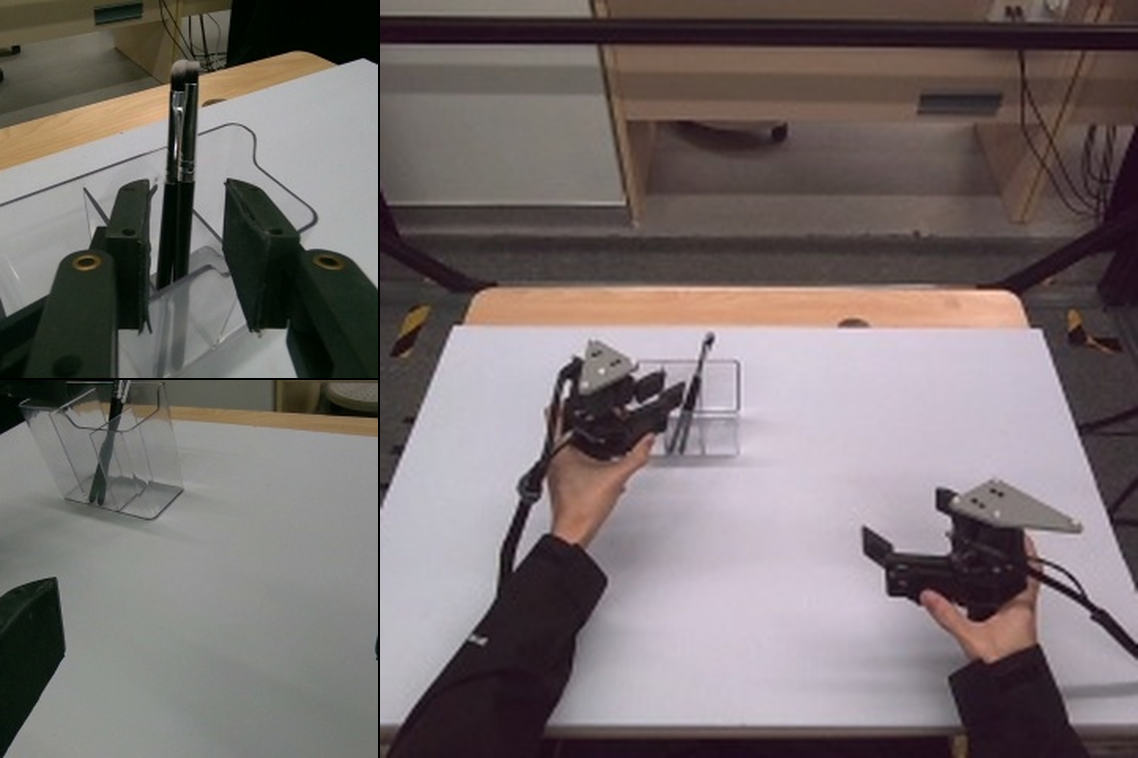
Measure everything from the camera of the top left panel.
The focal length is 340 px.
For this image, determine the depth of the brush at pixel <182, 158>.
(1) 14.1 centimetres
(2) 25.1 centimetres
(1)
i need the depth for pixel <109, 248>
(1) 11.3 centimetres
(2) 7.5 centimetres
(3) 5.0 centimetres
(2)
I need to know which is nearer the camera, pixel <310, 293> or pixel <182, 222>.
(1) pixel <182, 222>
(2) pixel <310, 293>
(2)
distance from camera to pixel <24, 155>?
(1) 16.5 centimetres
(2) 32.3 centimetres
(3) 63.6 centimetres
(2)
